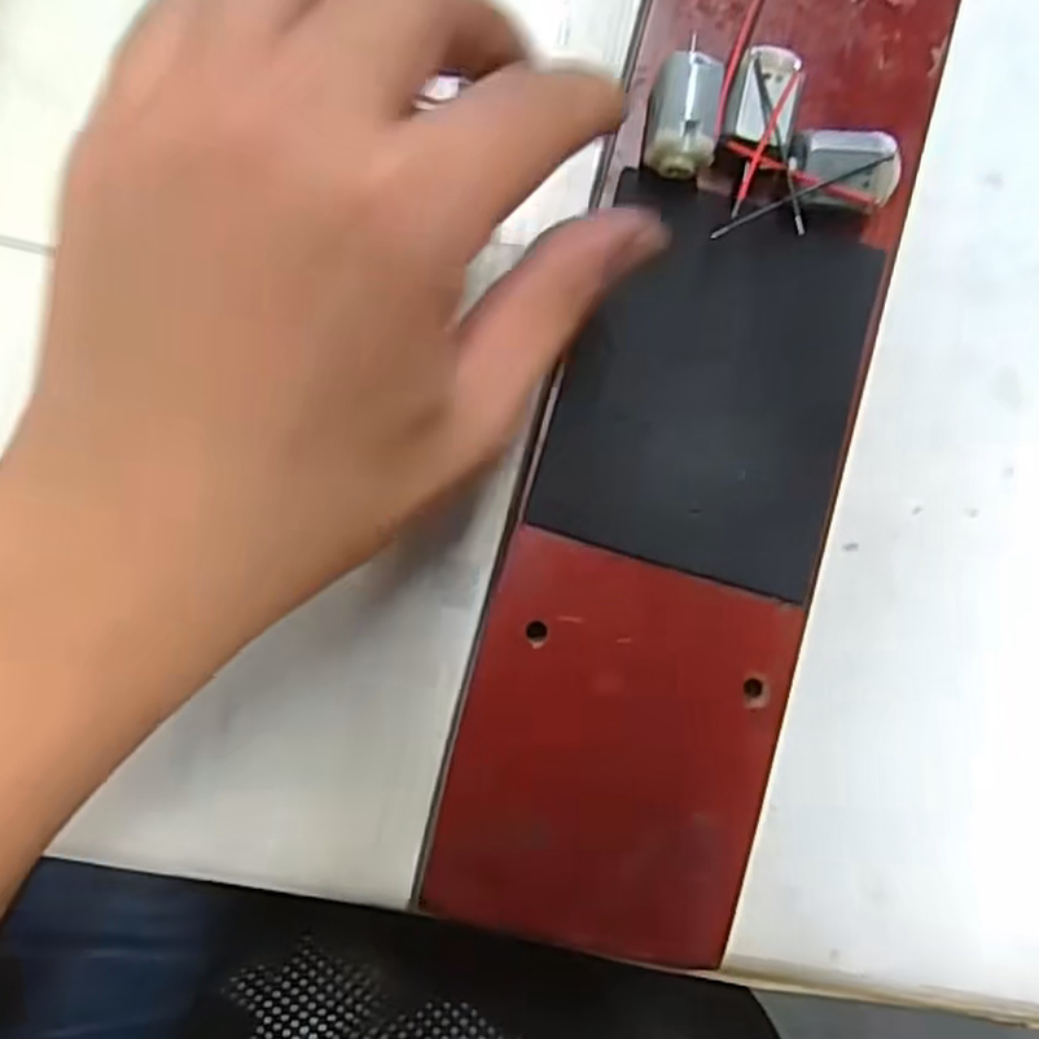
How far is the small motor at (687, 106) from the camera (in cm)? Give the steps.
Edge pixels: (694, 33), (677, 179)
True span ≈ 3.8 cm
Span in the image = √((694 − 677)² + (179 − 33)²) = 147 px
Focal length ≈ 930 px
Distance from the camera = focal length × true span / span in the image = 930 × 3.8 / 147 = 24.0 cm
